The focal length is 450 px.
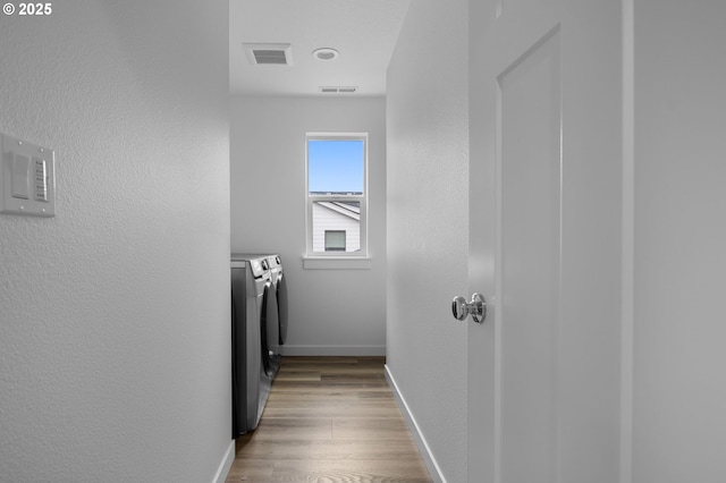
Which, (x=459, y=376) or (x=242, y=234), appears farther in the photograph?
(x=242, y=234)

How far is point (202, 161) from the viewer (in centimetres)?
175

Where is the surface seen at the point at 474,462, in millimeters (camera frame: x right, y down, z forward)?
(268, 529, 1088)

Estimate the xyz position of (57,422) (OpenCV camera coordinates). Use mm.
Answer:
(-544, 322, 808)

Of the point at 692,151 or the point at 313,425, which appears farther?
the point at 313,425

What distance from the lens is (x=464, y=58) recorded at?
1.62 meters

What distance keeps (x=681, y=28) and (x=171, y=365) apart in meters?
1.43

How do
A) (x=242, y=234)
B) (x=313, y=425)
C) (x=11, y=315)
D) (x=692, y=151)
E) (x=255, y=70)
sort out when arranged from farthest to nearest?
(x=242, y=234) > (x=255, y=70) > (x=313, y=425) > (x=11, y=315) > (x=692, y=151)

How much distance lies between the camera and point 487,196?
101 centimetres

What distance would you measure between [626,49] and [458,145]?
1.17m

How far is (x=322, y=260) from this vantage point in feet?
14.4

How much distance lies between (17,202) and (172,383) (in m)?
0.87

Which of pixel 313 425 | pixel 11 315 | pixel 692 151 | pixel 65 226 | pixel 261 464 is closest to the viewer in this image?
pixel 692 151

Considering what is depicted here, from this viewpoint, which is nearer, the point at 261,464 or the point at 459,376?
the point at 459,376

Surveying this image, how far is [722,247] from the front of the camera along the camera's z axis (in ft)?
1.63

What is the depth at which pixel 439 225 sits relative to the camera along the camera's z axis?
6.54 feet

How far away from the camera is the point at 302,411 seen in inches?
117

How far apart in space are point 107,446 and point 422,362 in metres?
1.63

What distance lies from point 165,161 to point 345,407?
2209 millimetres

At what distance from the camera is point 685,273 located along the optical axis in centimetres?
50

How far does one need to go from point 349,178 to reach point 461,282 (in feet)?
9.80

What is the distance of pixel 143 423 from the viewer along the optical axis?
3.85 feet

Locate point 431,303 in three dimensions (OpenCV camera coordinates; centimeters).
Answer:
(33, 29, 216)
